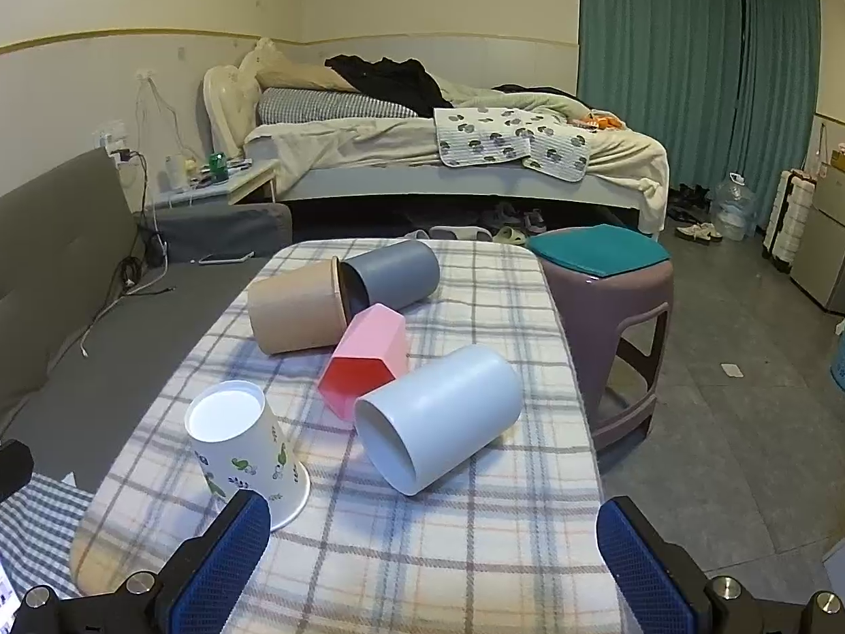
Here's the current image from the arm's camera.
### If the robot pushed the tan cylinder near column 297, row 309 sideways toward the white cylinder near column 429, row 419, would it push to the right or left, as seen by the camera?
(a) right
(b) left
(a)

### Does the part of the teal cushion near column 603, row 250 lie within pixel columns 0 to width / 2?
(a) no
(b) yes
(a)

